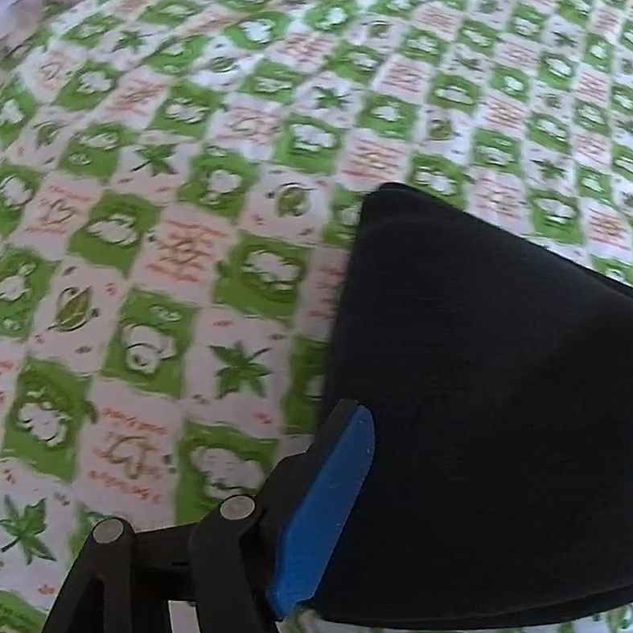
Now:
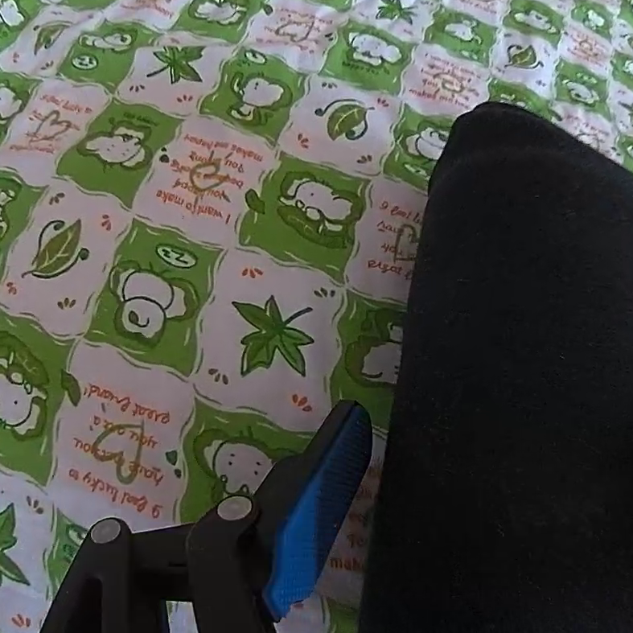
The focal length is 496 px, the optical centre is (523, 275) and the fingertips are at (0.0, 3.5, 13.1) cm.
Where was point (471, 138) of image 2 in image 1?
[379, 212]
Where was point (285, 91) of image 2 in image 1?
[242, 179]
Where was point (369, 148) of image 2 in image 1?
[311, 222]
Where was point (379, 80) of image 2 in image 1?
[317, 164]
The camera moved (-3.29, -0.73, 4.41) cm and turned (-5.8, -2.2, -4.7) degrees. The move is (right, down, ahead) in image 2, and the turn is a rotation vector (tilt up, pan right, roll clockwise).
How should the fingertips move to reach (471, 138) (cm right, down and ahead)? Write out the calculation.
Match in image 1: (379, 212)
Lens distortion: too large to triangulate
Depth ≈ 14.5 cm
Right of the camera = (x − centre x) × depth / focal length = (471 − 523) × 14.5 / 496 = -1.5 cm
Down from the camera = (y − centre y) × depth / focal length = (138 − 275) × 14.5 / 496 = -4.0 cm
From the fingertips = (right, down, depth) − fingertips = (-1.5, -4.0, 14.5) − (0.0, 3.5, 13.1) = (-1.5, -7.5, 1.4) cm
Between the fingers? no
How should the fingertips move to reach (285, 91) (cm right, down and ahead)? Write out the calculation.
Match in image 1: (242, 179)
Lens distortion: too large to triangulate
Depth ≈ 17.8 cm
Right of the camera ≈ -9.9 cm
Down from the camera ≈ -7.6 cm
From the fingertips = (right, down, depth) − fingertips = (-9.9, -7.6, 17.8) − (0.0, 3.5, 13.1) = (-9.9, -11.1, 4.7) cm
Between the fingers? no
